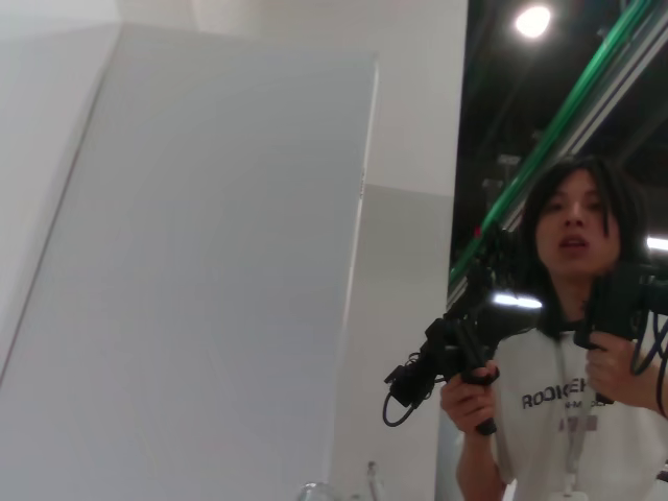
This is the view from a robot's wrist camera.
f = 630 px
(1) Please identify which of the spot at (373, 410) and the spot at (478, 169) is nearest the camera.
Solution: The spot at (373, 410)
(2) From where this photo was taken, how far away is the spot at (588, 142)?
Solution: 3.4 m
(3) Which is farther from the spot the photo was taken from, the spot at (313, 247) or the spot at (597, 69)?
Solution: The spot at (597, 69)
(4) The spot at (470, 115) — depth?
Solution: 4.0 m
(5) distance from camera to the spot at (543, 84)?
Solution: 3.7 m
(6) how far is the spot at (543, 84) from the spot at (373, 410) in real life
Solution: 2.6 m
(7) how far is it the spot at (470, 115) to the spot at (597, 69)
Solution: 1.2 m
